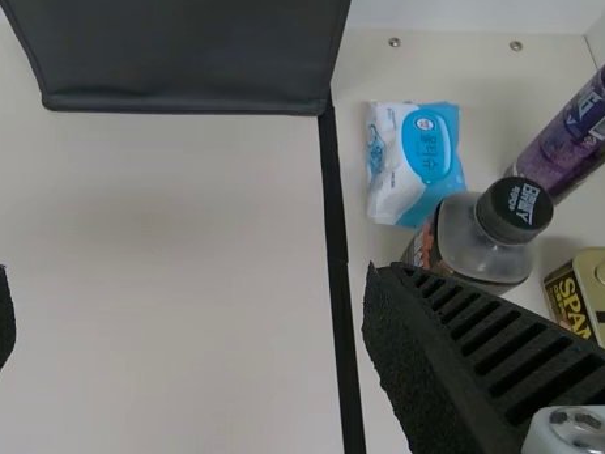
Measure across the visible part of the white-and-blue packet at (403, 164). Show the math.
True span ~ 8.7 cm
Edge pixels: (367, 165), (461, 164)
Span in pixels = sqrt((461 - 367)**2 + (165 - 164)**2) = 94 px
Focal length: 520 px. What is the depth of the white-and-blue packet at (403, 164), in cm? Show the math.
Distance from the camera = focal length * true span / span in pixels = 520 * 8.7 / 94 = 48.1 cm
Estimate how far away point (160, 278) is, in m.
0.466
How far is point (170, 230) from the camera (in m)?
0.486
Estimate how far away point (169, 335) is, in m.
0.443
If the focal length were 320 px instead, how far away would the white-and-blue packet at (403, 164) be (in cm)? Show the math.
Distance from the camera = focal length * true span / span in pixels = 320 * 8.7 / 94 = 29.6 cm
